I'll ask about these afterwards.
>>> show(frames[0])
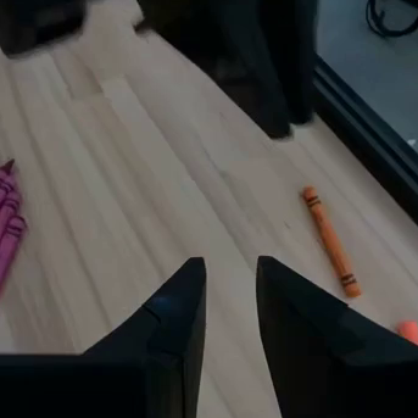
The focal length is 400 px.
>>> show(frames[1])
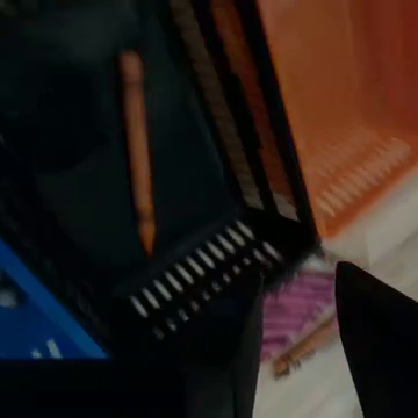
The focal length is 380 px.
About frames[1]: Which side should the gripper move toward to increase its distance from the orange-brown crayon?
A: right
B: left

A

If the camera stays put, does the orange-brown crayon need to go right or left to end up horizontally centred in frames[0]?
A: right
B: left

B

